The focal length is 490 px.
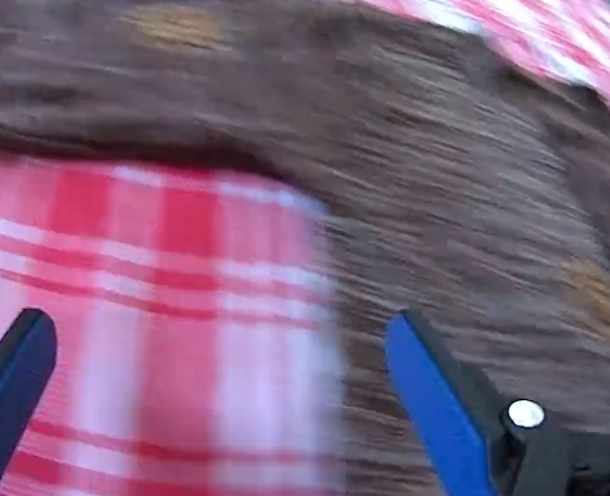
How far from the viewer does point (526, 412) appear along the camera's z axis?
0.08m

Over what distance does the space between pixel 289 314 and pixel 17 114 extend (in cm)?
13.8

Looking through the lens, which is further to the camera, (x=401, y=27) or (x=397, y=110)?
(x=401, y=27)

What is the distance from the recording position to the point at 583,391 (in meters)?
0.18

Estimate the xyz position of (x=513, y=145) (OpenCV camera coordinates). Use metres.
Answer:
(0.132, -0.058, 0.278)

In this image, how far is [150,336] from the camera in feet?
0.47

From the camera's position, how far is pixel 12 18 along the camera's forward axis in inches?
8.58

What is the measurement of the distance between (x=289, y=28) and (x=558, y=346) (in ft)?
0.77

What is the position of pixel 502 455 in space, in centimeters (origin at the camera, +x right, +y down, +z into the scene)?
(3.4, 3.5, 7.1)

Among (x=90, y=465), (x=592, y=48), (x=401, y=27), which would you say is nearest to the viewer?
(x=90, y=465)

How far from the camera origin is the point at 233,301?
0.16 m

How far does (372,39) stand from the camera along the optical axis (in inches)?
11.33

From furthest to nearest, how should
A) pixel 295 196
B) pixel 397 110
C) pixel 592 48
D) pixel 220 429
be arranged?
pixel 592 48 > pixel 397 110 > pixel 295 196 > pixel 220 429

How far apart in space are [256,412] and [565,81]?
0.40 metres

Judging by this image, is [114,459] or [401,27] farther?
[401,27]

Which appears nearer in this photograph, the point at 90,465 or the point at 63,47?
the point at 90,465

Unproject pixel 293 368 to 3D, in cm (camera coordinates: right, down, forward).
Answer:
(-0.3, 3.9, 15.3)

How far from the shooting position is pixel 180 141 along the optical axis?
0.632 ft

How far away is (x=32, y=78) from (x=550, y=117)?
1.121 ft

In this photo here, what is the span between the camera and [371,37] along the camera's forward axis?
28.9 cm

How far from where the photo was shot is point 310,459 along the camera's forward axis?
0.14 metres

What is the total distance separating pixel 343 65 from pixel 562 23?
51.9 centimetres

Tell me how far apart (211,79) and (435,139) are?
123mm
